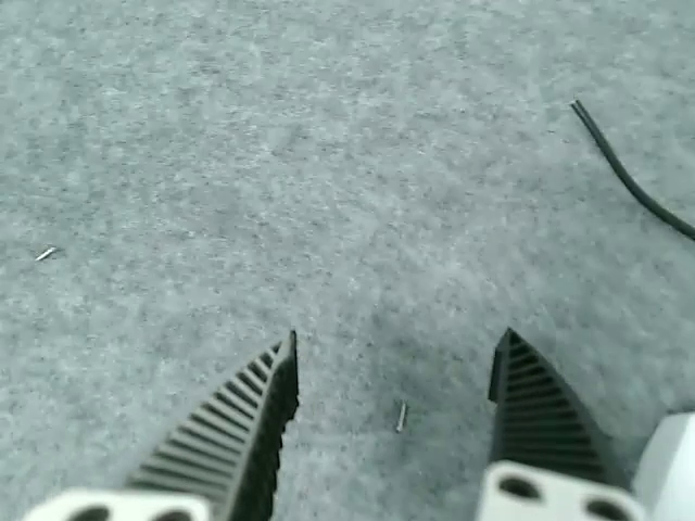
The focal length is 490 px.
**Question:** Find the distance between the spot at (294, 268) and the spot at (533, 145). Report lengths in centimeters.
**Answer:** 11.6 cm

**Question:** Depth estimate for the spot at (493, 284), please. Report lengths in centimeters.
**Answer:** 19.4 cm

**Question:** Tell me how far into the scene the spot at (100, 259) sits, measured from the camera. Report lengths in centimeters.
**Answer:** 20.4 cm

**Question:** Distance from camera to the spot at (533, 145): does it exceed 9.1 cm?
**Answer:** yes

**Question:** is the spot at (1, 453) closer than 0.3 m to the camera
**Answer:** yes

